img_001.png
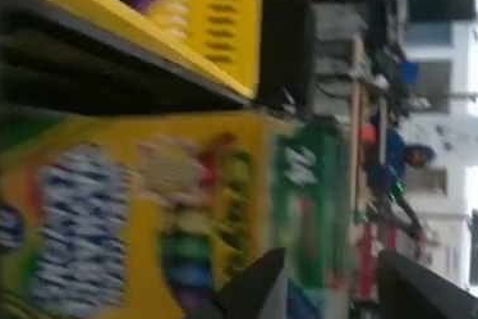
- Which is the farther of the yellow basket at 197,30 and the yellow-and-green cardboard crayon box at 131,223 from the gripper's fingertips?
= yellow basket
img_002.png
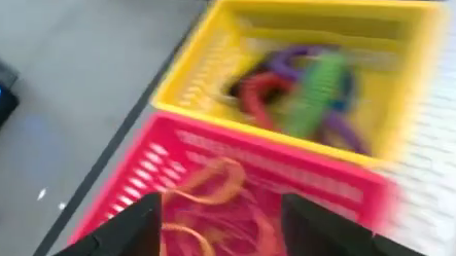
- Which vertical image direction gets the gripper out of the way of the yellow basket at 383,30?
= down
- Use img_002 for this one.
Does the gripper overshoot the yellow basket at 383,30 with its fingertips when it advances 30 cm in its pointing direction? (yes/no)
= Yes.
